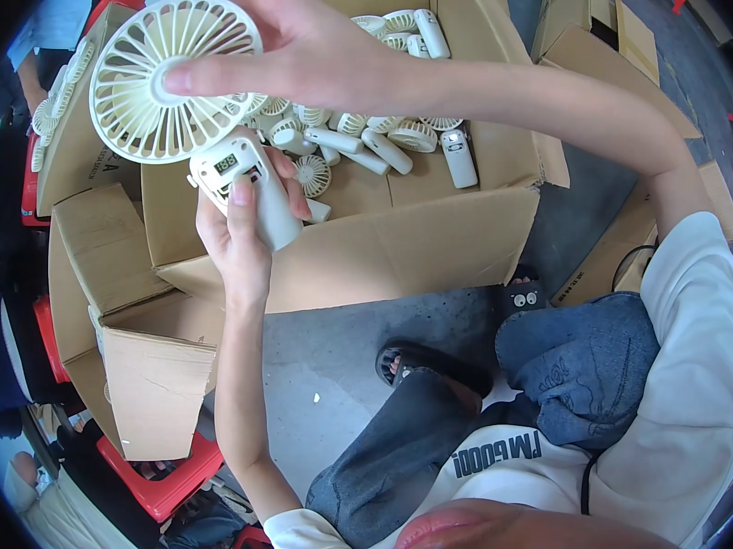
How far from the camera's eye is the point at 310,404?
2.304 feet

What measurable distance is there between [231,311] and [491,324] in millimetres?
509

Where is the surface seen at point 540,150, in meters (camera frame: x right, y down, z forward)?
(0.161, -0.117, 0.208)

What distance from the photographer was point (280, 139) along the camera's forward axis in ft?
1.46

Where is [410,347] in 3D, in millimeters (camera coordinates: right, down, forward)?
(97, 162, 608)

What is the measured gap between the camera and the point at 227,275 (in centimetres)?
19.3

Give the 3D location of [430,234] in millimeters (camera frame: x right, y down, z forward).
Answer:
(64, -41, 277)

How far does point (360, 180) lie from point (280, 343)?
445 millimetres

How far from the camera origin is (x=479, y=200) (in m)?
0.23

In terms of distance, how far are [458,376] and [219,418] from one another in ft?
1.64

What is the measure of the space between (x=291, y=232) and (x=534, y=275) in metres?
0.50

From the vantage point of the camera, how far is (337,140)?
0.45 meters

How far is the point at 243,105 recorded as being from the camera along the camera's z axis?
0.377ft

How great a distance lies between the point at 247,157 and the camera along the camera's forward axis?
14.4cm

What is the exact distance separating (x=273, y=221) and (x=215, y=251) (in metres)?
0.05

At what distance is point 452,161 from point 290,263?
34.0 cm

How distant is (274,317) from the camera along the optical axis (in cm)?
66.7

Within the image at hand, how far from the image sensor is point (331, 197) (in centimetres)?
56.0
